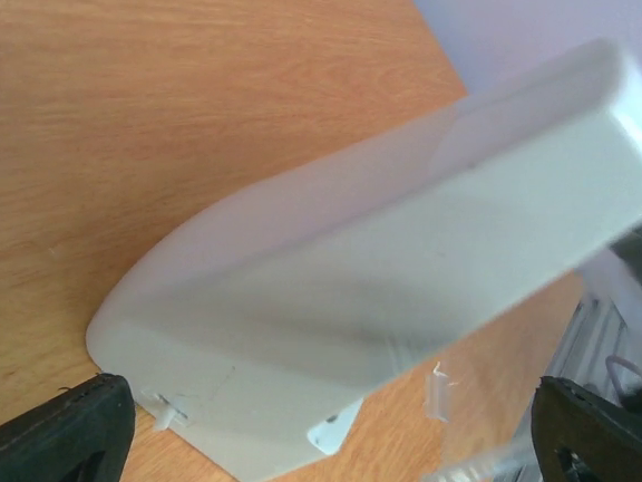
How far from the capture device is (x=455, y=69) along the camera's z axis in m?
0.62

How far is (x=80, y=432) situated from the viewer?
77 millimetres

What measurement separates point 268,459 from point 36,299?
0.12 m

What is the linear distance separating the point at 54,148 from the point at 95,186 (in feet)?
0.08

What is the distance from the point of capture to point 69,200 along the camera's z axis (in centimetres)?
20.6

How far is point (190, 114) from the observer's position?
0.27 meters

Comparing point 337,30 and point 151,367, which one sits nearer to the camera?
point 151,367

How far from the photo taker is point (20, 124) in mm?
208

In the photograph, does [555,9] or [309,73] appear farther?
[555,9]

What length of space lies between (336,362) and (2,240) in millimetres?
151

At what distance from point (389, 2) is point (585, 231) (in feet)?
1.84

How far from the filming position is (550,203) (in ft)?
0.29

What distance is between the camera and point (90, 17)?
0.26 m

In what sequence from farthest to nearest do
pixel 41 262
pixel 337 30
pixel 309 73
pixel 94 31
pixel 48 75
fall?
pixel 337 30 > pixel 309 73 > pixel 94 31 > pixel 48 75 > pixel 41 262

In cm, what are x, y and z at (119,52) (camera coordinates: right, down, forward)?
(-11.9, -11.1, 26.1)

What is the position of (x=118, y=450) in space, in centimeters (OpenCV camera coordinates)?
(-4.2, 4.3, 8.9)

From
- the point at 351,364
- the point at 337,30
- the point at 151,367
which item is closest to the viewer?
the point at 351,364

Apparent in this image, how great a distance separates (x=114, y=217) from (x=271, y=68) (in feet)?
0.62

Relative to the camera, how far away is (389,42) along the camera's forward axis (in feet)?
1.66

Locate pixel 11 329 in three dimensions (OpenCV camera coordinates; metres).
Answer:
(-0.122, 0.035, 0.172)

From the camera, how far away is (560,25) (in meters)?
0.54

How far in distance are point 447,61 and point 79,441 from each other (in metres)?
0.64

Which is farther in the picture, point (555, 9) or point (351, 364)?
point (555, 9)
